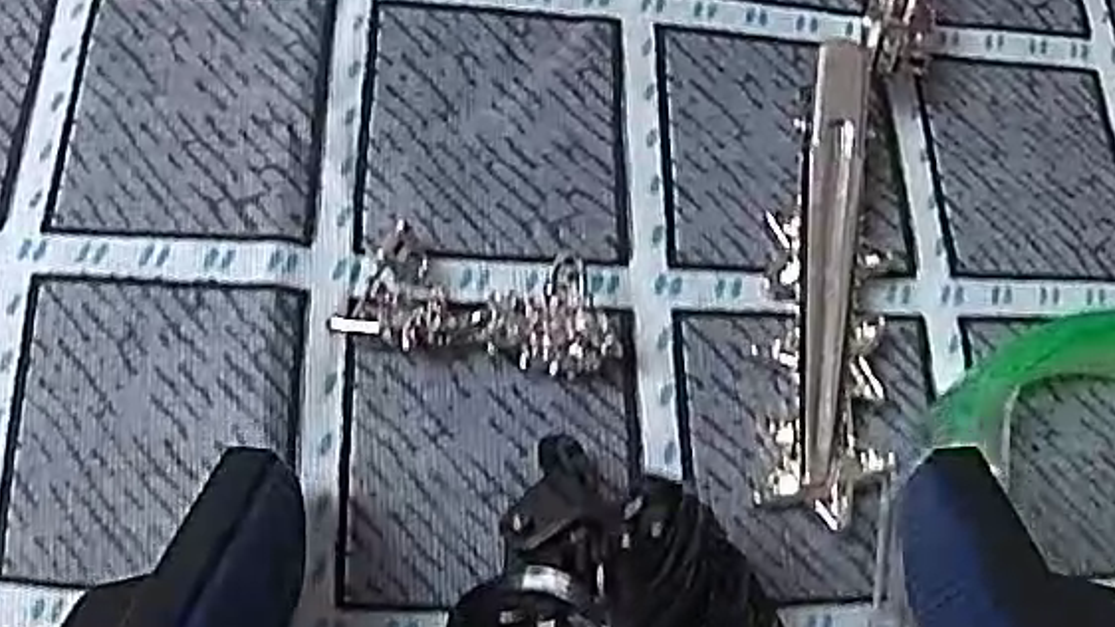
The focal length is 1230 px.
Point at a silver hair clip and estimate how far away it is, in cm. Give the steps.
Position in the image: (560, 334)
Endpoints: (367, 279), (615, 331)
Size in the image = sqrt((615 - 367)^2 + (331 - 279)^2) = 253 px
Actual size ≈ 3.0 cm
Depth = focal length * actual size / size in the image = 1230 * 3.0 / 253 = 14.6 cm
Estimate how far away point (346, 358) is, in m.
0.14
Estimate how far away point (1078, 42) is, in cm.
18.8
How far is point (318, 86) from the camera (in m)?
0.15
